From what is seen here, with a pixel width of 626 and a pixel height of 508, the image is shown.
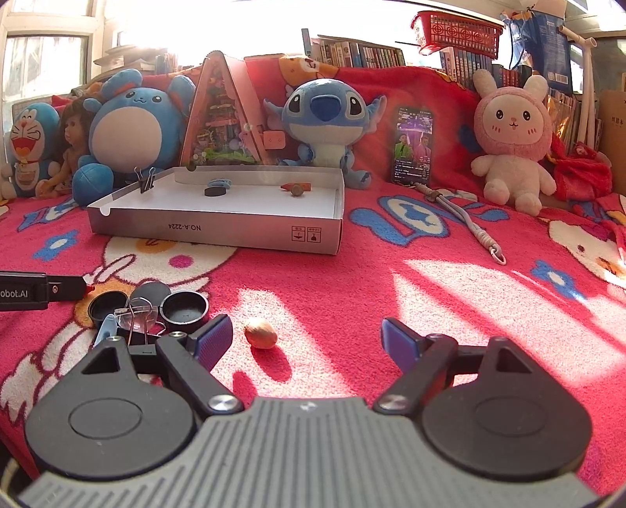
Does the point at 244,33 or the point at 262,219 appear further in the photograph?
the point at 244,33

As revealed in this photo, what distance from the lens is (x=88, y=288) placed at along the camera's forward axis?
7.54 inches

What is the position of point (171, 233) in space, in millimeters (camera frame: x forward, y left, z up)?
(273, 139, 15)

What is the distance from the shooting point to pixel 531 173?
40.1 centimetres

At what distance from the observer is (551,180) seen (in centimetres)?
38.6

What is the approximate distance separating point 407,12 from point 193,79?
57.3cm

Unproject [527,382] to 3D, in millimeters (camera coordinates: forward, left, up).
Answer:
(51, -54, -33)

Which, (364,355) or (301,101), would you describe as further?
(301,101)

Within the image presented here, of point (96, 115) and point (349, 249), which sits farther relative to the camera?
point (96, 115)

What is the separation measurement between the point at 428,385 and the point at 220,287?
0.18 meters

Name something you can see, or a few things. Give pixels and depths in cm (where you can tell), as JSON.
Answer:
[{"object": "propped phone", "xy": [412, 146], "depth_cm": 51.1}, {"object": "grey cord", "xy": [465, 217]}, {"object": "red cartoon-print blanket", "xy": [351, 297], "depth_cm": 21.3}, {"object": "binder clip", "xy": [146, 330], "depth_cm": 15.1}]

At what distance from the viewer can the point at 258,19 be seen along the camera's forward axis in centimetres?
62.2

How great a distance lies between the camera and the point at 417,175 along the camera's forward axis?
51.4cm

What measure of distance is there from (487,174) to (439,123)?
0.455ft

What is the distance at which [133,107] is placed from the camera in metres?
0.41

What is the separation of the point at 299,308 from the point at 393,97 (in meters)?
0.49

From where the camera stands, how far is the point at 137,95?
1.384 feet

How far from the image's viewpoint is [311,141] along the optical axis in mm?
458
